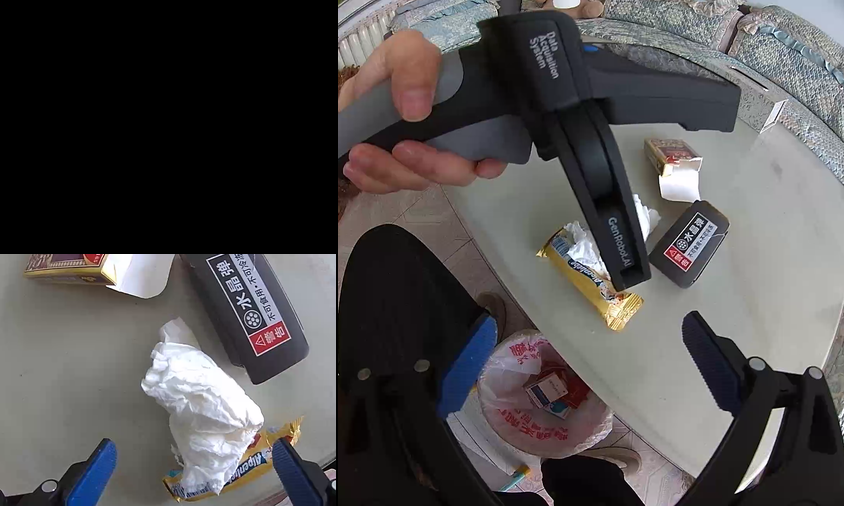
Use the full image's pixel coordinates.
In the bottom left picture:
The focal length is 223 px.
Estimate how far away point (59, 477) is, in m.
0.15
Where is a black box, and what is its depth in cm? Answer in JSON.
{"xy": [244, 303], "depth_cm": 12.7}
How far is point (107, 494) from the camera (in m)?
0.16
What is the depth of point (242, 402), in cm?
12.4
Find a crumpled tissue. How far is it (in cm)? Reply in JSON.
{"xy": [204, 404], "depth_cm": 11.3}
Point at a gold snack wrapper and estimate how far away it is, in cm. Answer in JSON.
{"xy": [247, 462], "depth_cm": 13.7}
